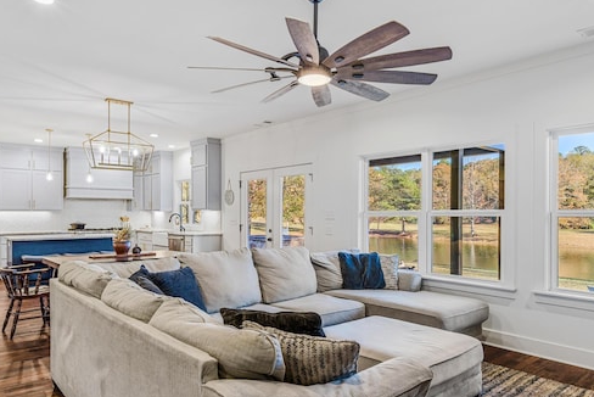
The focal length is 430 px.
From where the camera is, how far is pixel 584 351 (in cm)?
366

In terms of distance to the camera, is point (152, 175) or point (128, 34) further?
point (152, 175)

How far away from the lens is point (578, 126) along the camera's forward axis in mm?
3766

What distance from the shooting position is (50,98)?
16.0 ft

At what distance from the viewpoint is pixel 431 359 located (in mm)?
2469

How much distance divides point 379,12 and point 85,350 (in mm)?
2854

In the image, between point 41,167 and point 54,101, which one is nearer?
point 54,101

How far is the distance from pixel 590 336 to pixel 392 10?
10.00 ft

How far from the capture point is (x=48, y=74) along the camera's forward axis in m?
4.10

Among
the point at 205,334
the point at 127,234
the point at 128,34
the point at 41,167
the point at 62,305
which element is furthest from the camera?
the point at 41,167

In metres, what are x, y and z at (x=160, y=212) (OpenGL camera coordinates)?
(-3.07, -0.32, -9.35)

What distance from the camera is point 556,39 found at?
3617 millimetres

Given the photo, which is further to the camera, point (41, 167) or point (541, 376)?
point (41, 167)

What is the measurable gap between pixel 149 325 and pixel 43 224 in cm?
814

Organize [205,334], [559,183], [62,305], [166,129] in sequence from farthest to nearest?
[166,129] > [559,183] > [62,305] > [205,334]

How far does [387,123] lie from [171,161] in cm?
549

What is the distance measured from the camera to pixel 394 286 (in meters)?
4.45

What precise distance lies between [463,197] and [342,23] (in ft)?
7.70

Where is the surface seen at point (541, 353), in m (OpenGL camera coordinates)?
(2.14, -1.37, -3.89)

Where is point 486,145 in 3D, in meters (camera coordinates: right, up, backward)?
(1.85, 0.52, -4.40)

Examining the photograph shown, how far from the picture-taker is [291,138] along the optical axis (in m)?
6.45

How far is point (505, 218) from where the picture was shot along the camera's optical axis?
4.20 m

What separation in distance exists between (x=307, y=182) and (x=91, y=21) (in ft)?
12.0
